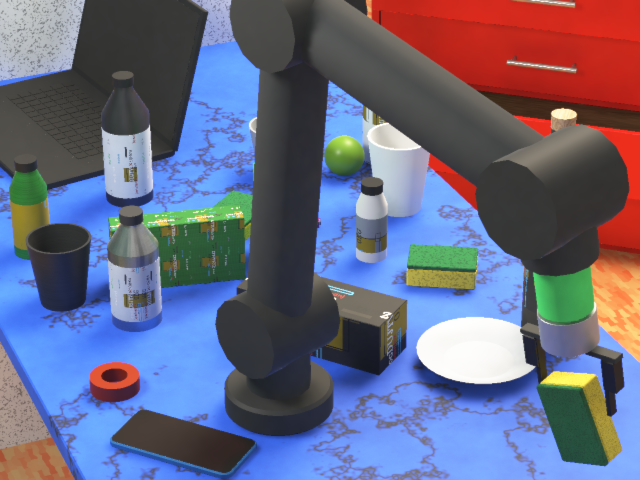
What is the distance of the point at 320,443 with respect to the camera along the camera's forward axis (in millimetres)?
2246

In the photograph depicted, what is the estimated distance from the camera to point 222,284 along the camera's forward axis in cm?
256.9

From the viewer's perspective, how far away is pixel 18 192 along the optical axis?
2.585 meters

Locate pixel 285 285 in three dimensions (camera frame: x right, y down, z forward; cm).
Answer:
(-3.9, 5.1, 218.3)

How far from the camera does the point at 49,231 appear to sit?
252.5cm

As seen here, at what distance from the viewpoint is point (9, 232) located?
2.699m

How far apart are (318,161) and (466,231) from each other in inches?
24.37

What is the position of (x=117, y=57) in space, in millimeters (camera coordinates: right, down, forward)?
(-318, -286, 3038)

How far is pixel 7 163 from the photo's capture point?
9.388ft

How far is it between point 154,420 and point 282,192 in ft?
1.128

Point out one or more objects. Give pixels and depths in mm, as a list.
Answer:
- bottle [126, 145]: 2715 mm
- ball [344, 155]: 2809 mm

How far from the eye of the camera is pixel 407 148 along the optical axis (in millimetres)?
2757

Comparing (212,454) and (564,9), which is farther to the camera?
(564,9)

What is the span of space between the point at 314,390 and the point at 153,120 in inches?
31.35

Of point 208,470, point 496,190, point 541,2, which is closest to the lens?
point 496,190

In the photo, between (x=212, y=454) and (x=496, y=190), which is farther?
(x=212, y=454)

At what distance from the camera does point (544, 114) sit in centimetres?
407.9

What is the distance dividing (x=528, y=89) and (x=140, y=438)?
193.2 cm
